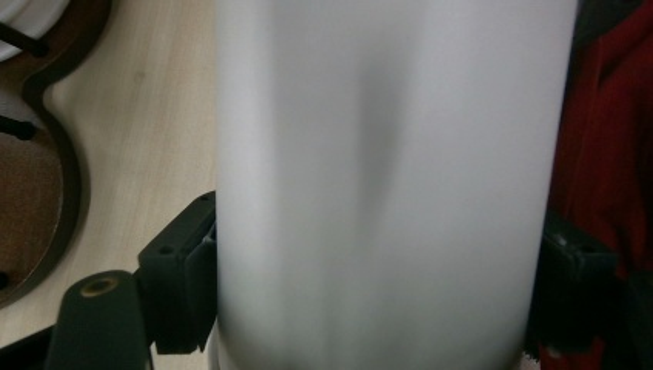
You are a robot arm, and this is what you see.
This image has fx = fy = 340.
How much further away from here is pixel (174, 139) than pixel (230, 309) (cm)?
Approximately 9.1 cm.
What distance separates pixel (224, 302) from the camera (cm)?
About 6.9 cm.
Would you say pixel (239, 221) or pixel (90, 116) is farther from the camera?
Pixel (90, 116), it's more distant.
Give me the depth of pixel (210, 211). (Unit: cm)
Roughly 8.2 cm from the viewpoint.
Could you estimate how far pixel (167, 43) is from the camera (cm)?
Maybe 16.1 cm.
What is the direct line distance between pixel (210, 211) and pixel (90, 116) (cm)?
Close to 12.1 cm.
